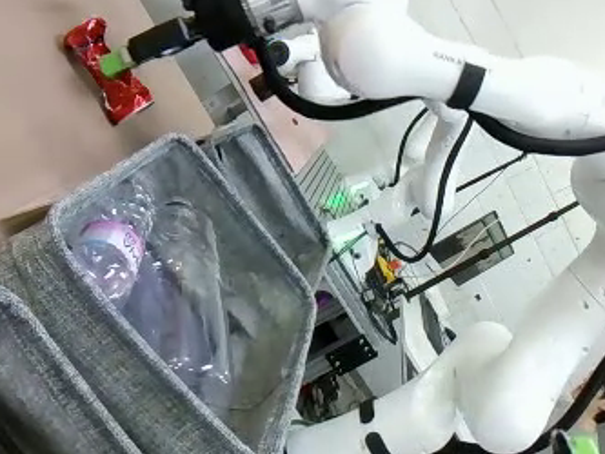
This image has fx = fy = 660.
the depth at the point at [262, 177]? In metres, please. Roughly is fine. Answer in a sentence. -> The distance from the camera to the point at [262, 177] is 0.96 m.
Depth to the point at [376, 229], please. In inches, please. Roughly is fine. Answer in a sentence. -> The distance from the camera to the point at [376, 229] is 79 in.
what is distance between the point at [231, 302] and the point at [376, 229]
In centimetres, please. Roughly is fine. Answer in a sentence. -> The real-world distance between the point at [231, 302] and the point at [376, 229] is approximately 138 cm.
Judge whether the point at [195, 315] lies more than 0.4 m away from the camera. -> yes
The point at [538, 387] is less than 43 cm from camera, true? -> no
